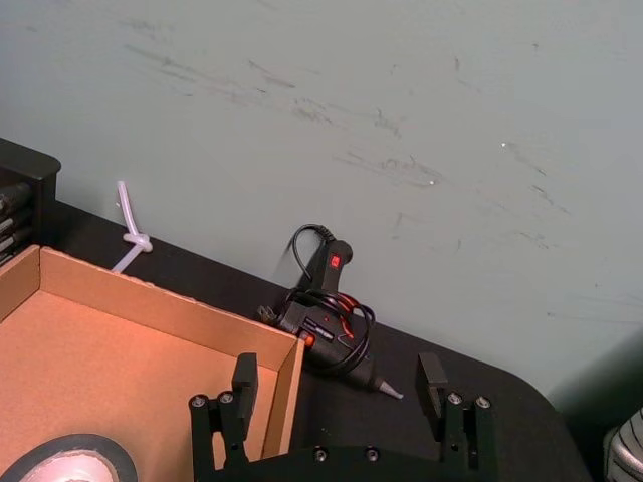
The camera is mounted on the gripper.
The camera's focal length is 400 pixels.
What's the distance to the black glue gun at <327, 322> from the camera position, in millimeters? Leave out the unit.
320
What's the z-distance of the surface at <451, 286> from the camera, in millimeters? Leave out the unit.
392
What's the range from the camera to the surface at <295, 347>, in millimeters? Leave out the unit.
289
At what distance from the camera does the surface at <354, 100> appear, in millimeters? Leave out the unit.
309
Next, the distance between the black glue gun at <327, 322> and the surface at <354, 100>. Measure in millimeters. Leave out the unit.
177
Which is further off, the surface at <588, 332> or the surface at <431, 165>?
surface at <588, 332>
